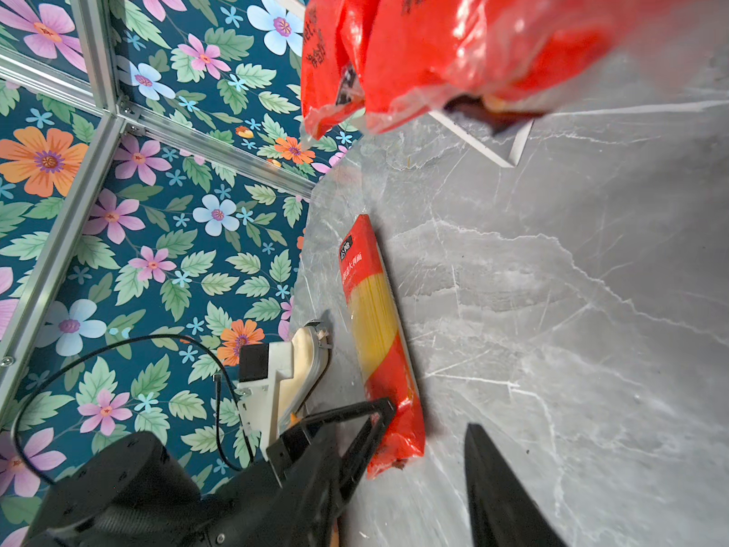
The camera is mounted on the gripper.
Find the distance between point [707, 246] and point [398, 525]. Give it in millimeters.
193 mm.
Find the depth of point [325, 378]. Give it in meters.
0.47 m.
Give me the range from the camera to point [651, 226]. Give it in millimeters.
159 mm.
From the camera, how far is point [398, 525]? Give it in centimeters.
6 cm.
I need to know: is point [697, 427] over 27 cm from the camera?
No.
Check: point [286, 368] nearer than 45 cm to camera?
Yes.
